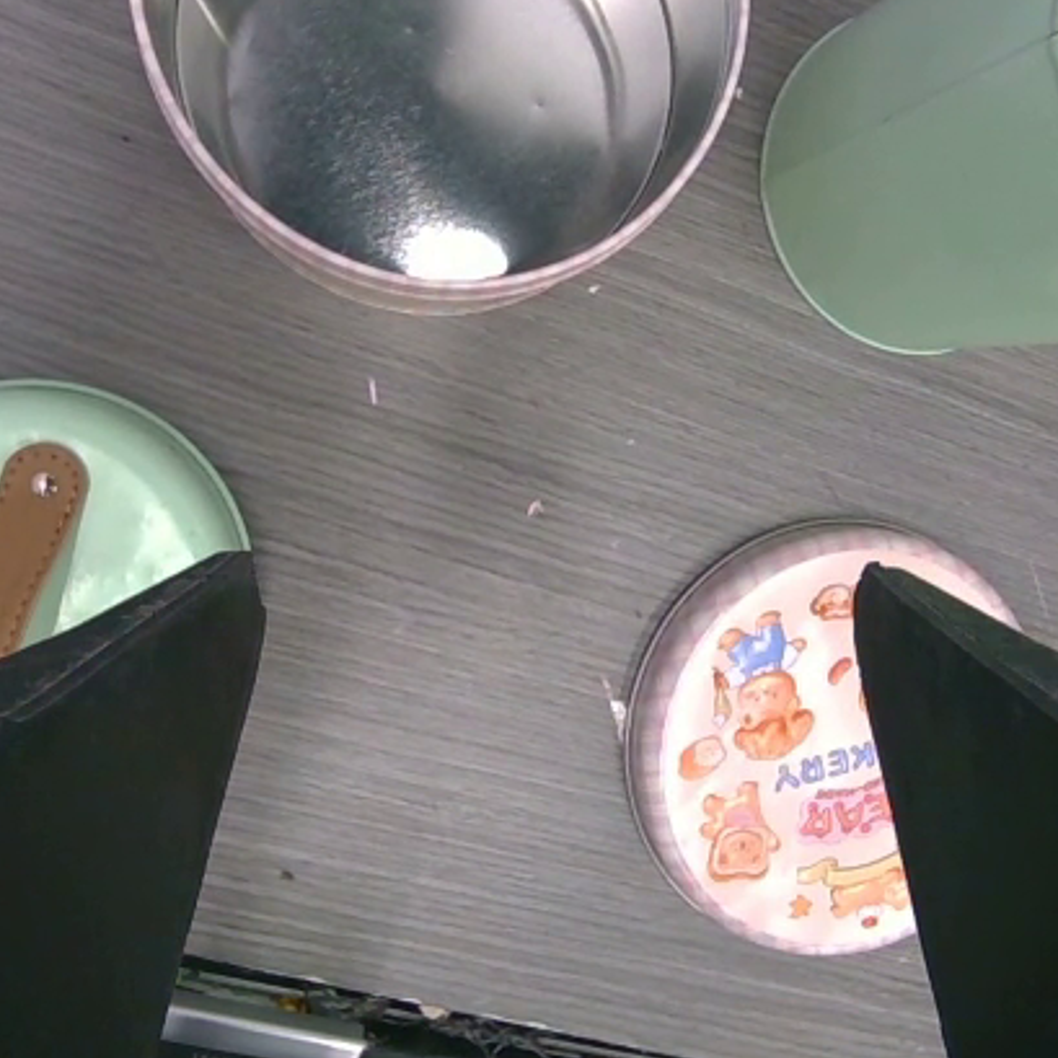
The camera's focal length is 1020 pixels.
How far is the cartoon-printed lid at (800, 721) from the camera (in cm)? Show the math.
Real span ≈ 12.6 cm
Endpoints: (734, 929), (863, 528)
Span in pixels = √((863 - 734)² + (929 - 528)²) = 421 px
Depth = focal length × real span / span in pixels = 1020 × 12.6 / 421 = 30.5 cm
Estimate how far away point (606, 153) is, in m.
0.290
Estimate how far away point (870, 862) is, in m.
0.309
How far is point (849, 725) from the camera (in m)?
0.304
